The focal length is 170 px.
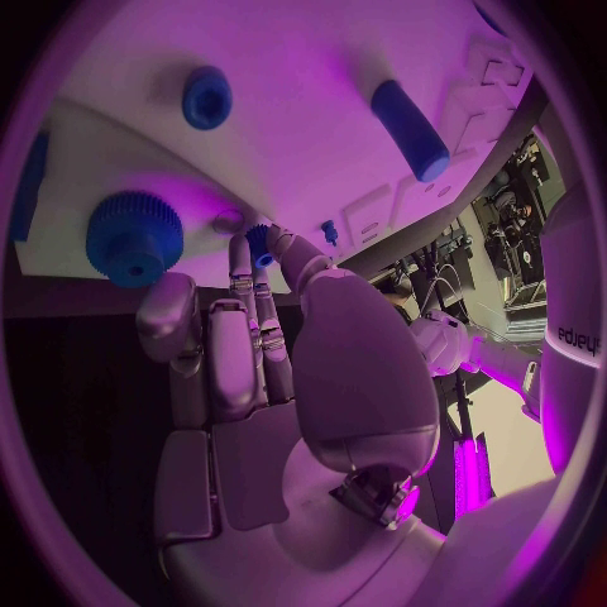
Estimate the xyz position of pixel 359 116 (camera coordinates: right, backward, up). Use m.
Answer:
(0.030, -0.061, 0.072)

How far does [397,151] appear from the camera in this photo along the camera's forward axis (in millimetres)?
93

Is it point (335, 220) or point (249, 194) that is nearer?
point (249, 194)

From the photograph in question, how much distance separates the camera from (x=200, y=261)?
0.133m

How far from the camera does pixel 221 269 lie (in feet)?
0.540

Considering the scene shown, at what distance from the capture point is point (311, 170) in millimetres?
91

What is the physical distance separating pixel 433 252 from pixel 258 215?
0.861 metres

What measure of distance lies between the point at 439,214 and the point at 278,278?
36.4cm

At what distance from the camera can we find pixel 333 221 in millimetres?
169

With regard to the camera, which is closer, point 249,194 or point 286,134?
point 286,134

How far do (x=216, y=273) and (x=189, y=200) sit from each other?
94 millimetres

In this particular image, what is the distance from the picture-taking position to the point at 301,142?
6.9 centimetres

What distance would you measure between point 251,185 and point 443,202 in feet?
0.988

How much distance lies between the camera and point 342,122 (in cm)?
6.3

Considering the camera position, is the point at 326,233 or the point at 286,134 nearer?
the point at 286,134

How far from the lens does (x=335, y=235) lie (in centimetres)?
16.6

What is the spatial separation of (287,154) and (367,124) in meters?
0.045

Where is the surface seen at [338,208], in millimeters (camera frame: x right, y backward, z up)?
(38, -149, 72)

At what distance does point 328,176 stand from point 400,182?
0.093m

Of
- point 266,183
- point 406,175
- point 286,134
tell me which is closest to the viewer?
point 286,134

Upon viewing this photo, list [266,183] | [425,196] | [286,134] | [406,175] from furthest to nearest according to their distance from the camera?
[425,196], [406,175], [266,183], [286,134]

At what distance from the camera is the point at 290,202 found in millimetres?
116

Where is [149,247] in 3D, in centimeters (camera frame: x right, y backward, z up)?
(-7.9, -6.9, 2.4)
